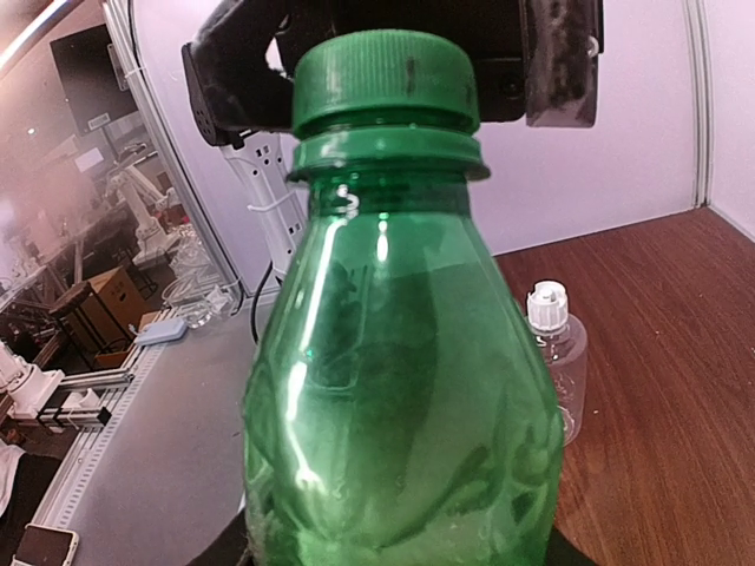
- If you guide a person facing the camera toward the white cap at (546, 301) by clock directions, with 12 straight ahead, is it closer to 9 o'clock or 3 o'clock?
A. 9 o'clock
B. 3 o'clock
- A.
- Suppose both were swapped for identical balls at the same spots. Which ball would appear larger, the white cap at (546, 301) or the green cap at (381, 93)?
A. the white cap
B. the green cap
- B.
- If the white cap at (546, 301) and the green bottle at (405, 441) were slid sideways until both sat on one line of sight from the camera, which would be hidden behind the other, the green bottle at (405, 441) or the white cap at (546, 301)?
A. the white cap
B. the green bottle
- A.
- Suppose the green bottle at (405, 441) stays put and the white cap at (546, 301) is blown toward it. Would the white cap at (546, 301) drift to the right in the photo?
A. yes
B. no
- B.
